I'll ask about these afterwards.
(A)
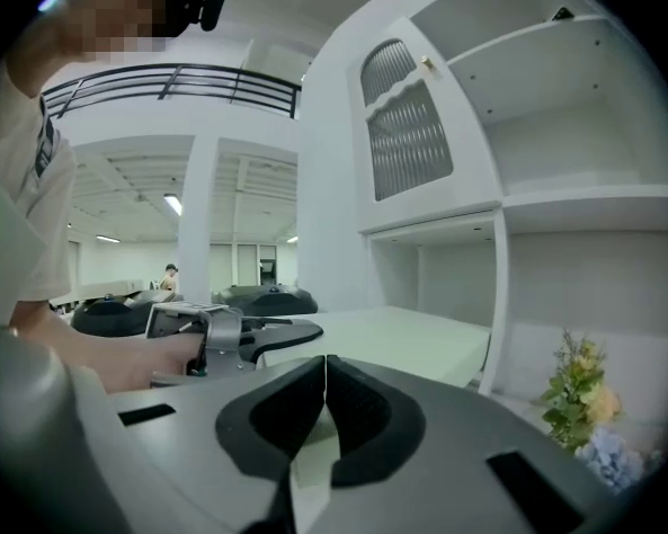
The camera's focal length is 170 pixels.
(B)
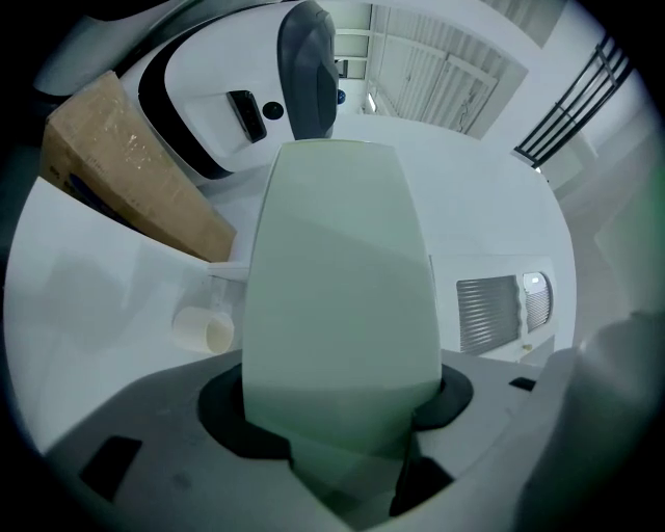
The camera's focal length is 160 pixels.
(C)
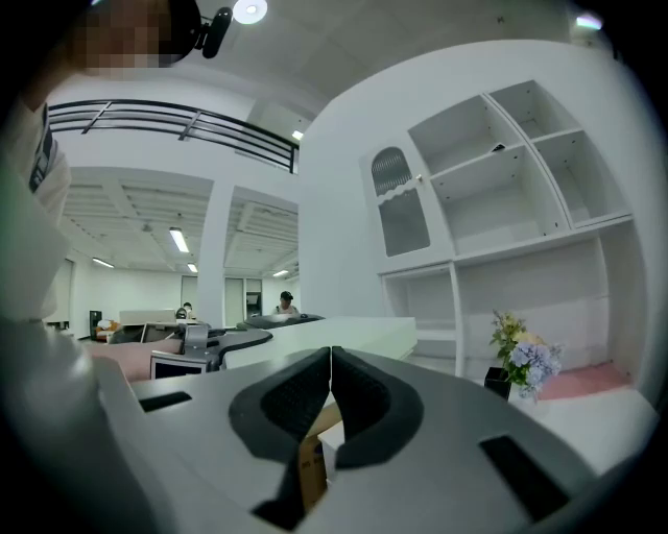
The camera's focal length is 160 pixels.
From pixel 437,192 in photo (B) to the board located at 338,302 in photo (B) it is 0.82 m.
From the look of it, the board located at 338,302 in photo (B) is 0.07 m from the camera.
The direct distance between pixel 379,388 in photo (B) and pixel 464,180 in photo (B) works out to 1.06 m.
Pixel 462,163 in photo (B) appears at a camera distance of 0.70 m.
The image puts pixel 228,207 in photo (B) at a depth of 0.62 m.
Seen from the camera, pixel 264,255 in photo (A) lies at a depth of 4.27 m.
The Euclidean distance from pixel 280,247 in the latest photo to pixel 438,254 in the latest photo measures 3.39 m.
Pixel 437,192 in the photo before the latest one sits 0.62 m from the camera.
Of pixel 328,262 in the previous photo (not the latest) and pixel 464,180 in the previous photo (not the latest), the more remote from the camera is pixel 464,180 in the previous photo (not the latest).
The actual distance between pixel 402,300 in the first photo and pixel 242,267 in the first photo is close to 4.42 m.
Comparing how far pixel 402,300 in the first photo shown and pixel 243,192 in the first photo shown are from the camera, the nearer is pixel 402,300 in the first photo shown.
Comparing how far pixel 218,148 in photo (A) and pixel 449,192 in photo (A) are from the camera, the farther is pixel 218,148 in photo (A).
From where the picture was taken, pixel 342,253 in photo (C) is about 1.15 m away.
